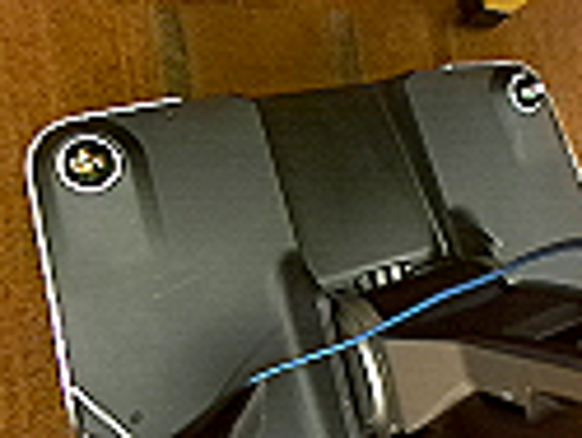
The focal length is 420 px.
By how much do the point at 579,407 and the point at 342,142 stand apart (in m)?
0.392

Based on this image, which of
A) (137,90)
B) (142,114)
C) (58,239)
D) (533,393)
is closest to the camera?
(533,393)

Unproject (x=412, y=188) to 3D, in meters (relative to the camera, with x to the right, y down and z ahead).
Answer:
(0.151, -0.038, 0.515)

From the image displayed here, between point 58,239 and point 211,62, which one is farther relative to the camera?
point 211,62

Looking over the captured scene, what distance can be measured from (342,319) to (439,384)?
4.35 inches

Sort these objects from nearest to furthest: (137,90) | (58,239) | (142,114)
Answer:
(58,239) < (142,114) < (137,90)

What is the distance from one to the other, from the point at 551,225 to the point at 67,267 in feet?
1.817

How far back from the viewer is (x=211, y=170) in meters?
0.442

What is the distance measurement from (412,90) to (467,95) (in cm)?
8.1

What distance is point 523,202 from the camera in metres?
0.521

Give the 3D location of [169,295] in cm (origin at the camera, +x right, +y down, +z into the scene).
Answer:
(-11.2, 7.2, 40.6)

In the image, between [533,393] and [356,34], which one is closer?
[533,393]

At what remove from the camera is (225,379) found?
0.395 meters

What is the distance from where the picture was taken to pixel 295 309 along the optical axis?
1.321 ft

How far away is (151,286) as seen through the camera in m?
0.405

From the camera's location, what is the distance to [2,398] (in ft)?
2.065

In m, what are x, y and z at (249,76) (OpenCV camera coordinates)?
(-0.074, -0.254, 0.763)

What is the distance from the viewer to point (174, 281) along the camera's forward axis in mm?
409

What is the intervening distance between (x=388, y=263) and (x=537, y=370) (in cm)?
28.3

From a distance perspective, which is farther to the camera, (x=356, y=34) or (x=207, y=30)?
(x=356, y=34)

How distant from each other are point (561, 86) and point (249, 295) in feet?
3.133

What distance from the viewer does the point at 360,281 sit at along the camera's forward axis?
471mm

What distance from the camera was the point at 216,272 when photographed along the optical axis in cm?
41.7
